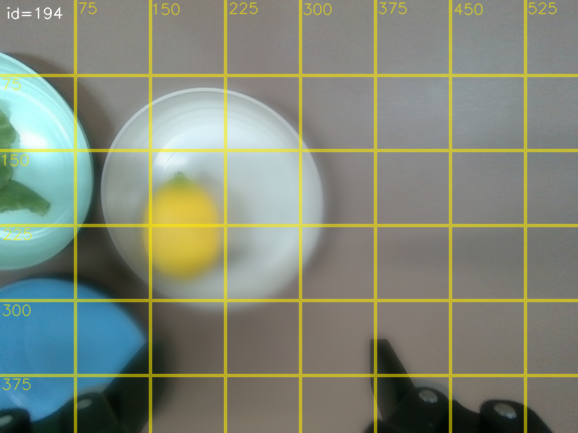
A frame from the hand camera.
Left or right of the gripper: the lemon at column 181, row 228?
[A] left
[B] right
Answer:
[A] left
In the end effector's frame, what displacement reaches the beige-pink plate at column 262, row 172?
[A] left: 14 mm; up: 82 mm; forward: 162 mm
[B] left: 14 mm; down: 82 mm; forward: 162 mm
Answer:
[A] left: 14 mm; up: 82 mm; forward: 162 mm
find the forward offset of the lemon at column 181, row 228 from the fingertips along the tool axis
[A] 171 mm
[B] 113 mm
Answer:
[B] 113 mm
